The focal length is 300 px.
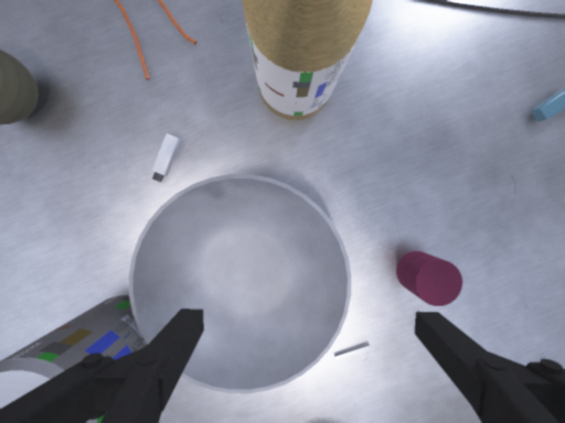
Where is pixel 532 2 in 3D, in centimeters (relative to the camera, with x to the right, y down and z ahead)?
(21.4, -17.9, 25.2)

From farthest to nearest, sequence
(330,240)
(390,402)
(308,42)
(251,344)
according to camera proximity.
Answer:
(390,402), (251,344), (330,240), (308,42)

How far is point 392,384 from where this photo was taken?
0.873ft

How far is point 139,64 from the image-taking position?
252 mm

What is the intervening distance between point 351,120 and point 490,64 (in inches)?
5.07

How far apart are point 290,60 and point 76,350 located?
0.200 m

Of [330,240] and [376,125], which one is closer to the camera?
[330,240]

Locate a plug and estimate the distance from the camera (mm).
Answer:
(166, 156), 248 mm

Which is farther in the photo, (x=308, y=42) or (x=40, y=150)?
(x=40, y=150)

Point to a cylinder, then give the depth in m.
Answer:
(429, 278), 0.223 m

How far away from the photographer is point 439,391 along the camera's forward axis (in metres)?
0.267

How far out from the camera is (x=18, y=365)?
0.153 meters

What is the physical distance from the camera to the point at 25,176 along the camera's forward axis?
0.256m

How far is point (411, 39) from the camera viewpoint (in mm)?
253

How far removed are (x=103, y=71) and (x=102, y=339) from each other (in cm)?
21.5

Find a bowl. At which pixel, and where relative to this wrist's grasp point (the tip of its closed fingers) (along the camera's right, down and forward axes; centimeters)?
(244, 280), offset (-4.4, 1.7, 14.1)

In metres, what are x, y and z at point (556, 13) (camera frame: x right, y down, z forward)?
(0.232, -0.168, 0.250)

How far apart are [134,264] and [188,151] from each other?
103 mm

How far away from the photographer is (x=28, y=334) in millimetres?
262

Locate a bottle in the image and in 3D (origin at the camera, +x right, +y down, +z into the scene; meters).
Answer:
(301, 50), at (0.009, -0.076, 0.139)

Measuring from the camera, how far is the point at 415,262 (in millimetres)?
236
